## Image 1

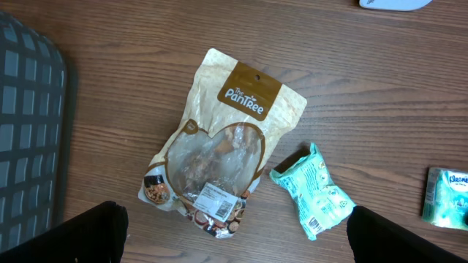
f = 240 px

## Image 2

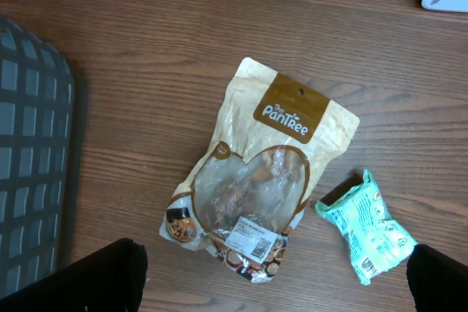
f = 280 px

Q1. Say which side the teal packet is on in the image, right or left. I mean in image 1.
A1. Right.

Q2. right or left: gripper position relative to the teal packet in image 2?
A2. Left.

